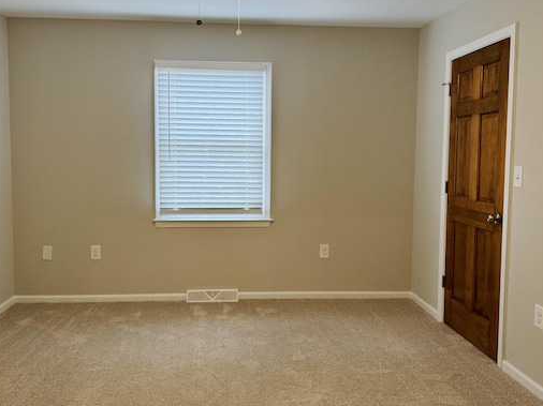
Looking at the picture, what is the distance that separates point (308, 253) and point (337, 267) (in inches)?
12.3

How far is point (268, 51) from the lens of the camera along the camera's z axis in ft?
12.0

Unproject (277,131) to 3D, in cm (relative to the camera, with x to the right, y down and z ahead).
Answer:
(5, -66, 373)

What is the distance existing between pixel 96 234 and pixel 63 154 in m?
0.77

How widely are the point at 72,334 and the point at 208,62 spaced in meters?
2.50

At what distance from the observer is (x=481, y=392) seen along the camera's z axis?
246 cm

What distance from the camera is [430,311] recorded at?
11.9 ft

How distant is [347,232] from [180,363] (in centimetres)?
196

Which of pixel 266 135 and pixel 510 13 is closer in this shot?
pixel 510 13

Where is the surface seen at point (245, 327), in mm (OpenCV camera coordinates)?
(-212, 979, 3255)

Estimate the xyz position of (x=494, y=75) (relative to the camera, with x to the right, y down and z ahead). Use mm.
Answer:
(1473, -850, 2742)

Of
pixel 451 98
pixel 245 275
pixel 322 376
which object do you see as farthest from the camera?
pixel 245 275

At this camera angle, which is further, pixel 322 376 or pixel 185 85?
pixel 185 85

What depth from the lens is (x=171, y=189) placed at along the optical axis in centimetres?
371

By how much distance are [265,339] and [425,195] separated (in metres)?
1.90

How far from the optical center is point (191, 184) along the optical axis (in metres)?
3.73

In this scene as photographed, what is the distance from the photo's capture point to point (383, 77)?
12.4ft

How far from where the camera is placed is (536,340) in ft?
8.07

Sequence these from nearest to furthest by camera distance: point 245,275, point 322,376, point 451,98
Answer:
point 322,376
point 451,98
point 245,275

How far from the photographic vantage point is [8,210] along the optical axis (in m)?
3.47

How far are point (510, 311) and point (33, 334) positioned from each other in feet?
10.8

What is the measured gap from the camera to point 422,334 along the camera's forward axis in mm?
3219

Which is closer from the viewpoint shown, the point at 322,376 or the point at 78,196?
the point at 322,376
